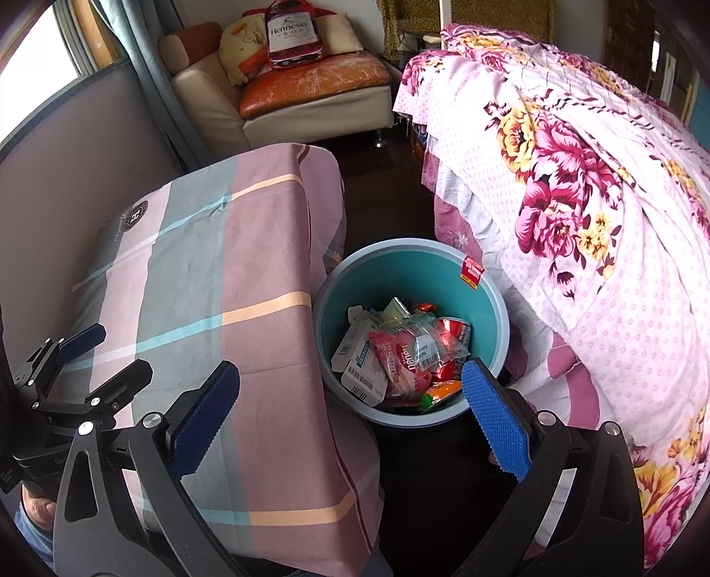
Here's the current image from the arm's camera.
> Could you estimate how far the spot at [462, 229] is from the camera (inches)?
22.2
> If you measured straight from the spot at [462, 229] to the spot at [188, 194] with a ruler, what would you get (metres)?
0.567
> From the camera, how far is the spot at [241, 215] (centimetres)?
35.4
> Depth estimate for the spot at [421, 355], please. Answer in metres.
0.315
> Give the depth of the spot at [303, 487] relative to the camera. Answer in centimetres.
18.4
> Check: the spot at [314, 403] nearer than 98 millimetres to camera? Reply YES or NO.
NO.
